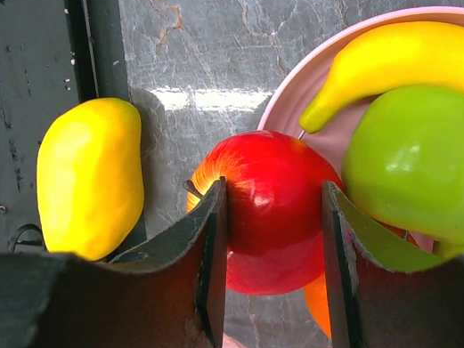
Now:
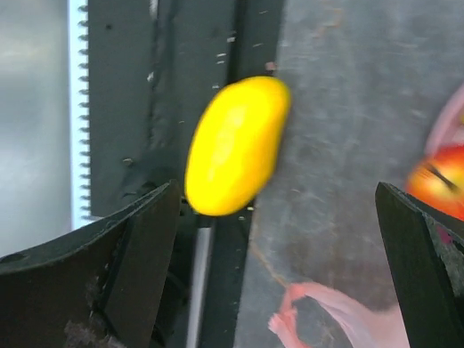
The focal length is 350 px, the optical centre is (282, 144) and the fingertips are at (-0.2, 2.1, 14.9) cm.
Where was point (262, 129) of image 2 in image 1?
[103, 156]
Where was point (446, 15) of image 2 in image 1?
out of view
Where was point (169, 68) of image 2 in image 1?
[20, 102]
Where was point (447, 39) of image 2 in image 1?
[311, 19]
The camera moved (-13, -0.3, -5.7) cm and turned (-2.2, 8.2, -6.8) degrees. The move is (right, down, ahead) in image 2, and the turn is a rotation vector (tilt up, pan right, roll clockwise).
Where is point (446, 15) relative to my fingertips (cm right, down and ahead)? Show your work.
In image 1: out of view, so can't triangulate
Estimated depth ≈ 26.1 cm
Right of the camera ≈ 12.4 cm
Down from the camera ≈ -9.7 cm
From the fingertips = (right, down, depth) - fingertips = (12.4, -9.7, 26.1) - (-0.2, 2.1, 14.9) = (12.6, -11.8, 11.2) cm
Is that point where the fingertips would close? no
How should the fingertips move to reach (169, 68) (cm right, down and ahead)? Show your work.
In image 1: (20, 102)
Lens distortion: small
Corrected for the turn = (20, 102) rotated by (2.2, -8.2, 6.8) degrees = (-62, 43)
Disparity in x = -62 - 169 = -231 px
Pixels from centre = -62 - 282 = -344 px
Depth = (focal length · move right - pixels from centre · move ahead) / disparity = (350 · (-13) - (-344) · (-5.7)) / (-231) = (-4550 - 1960.8) / (-231) = -6510.8 / (-231) = 28.2 cm
Right of the camera = (x - centre x) · depth / focal length = (169 - 282) · 28.2 / 350 = -9.1 cm
Down from the camera = (y - centre y) · depth / focal length = (68 - 144) · 28.2 / 350 = -6.1 cm
From the fingertips = (right, down, depth) - fingertips = (-9.1, -6.1, 28.2) - (-0.2, 2.1, 14.9) = (-8.9, -8.2, 13.3) cm
Is that point where the fingertips would close? no
